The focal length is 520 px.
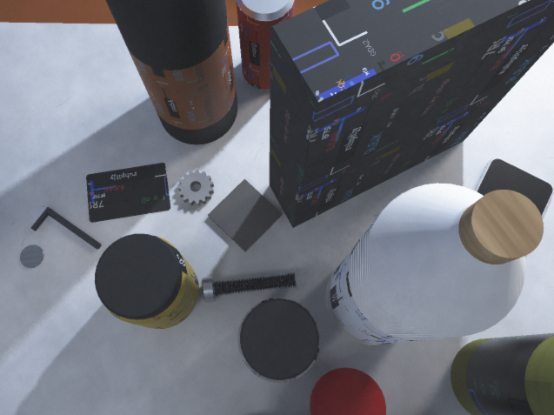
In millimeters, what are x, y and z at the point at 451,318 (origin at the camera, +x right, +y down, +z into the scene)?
(91, 58, 278)

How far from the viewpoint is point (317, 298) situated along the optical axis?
1.722ft

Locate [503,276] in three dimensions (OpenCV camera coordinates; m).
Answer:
(0.108, 0.033, 0.255)

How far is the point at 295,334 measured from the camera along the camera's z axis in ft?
1.35

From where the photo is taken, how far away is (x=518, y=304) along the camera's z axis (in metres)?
0.53

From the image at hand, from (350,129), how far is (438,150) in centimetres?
24.0

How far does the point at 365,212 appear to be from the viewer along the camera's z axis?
1.804ft

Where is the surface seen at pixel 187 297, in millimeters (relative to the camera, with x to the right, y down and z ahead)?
(-79, 79, 458)

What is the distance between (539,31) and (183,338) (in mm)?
394

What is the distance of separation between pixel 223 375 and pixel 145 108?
0.977 feet

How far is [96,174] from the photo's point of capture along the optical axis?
55.5cm

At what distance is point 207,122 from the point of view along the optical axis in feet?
1.71

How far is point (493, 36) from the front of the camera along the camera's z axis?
1.042ft

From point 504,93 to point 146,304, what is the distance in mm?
354

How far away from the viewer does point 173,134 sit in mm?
557

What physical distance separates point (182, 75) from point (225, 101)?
89 millimetres

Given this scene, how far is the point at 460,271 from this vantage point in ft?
0.83
